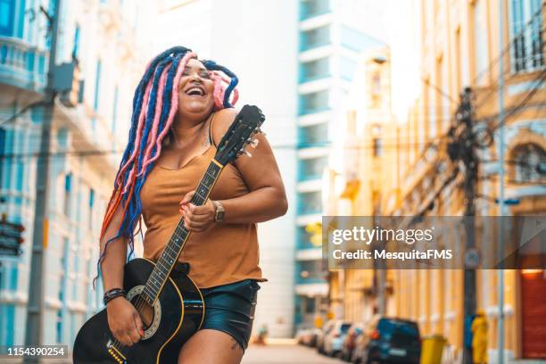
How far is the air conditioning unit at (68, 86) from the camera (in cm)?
825.0
